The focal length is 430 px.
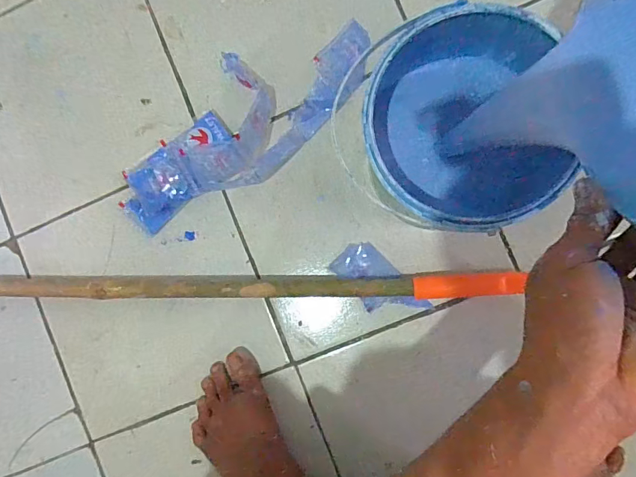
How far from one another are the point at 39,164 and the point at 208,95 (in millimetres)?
253

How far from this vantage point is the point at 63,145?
59.1 centimetres

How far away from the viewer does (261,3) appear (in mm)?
578

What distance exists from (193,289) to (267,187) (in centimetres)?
16.0

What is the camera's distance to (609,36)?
0.914 ft

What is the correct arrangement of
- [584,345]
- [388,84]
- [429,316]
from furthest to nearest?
[429,316]
[388,84]
[584,345]

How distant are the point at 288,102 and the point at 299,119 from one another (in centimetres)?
2.8

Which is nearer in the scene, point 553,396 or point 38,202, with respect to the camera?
point 553,396

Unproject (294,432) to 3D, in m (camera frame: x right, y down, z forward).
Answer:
(-0.030, 0.243, 0.540)

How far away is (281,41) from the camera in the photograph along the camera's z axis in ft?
1.871

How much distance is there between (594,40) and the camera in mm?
286

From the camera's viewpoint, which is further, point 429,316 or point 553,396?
point 429,316

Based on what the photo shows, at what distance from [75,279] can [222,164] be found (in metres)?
0.243

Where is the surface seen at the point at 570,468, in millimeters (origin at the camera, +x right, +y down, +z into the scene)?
(130, 119, 222)

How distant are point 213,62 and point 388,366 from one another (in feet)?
1.496

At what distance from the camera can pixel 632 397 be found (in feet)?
0.717

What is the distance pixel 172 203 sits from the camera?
55.6 cm

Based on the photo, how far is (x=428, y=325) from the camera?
531 mm

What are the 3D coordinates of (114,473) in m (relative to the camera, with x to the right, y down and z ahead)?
(-0.273, 0.314, 0.578)

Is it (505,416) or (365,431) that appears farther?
(365,431)

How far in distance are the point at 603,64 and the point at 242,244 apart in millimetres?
416

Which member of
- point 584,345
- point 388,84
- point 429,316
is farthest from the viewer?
point 429,316

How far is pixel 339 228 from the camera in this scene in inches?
21.79
